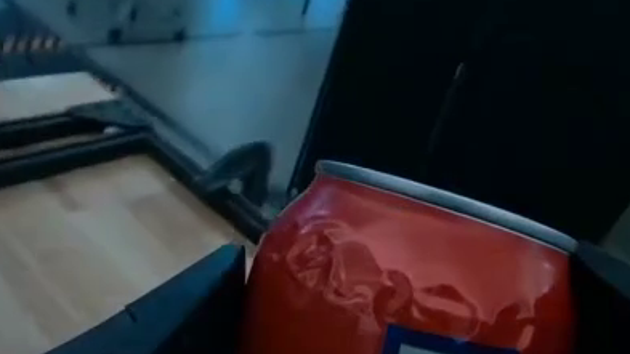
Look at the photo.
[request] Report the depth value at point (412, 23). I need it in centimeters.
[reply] 143.1
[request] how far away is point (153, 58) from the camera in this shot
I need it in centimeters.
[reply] 272.9
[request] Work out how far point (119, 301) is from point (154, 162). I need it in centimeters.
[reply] 18.9
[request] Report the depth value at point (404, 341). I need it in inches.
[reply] 2.9
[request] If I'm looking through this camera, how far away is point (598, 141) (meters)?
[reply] 1.234
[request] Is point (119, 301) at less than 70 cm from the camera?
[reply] yes
